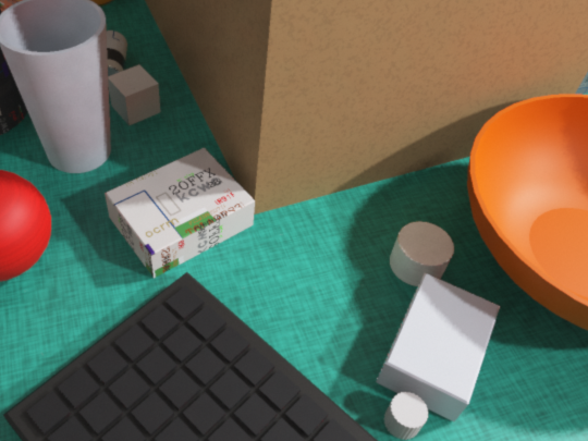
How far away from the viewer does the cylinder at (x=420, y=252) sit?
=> 391mm from the camera.
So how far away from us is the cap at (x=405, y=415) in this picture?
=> It's roughly 329mm from the lens.
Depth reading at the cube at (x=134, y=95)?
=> About 454mm.
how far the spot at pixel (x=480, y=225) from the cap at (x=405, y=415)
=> 122mm
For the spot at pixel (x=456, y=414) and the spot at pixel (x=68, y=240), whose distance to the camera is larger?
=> The spot at pixel (x=68, y=240) is more distant.
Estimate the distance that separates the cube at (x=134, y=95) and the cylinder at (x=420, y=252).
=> Straight line: 240mm.
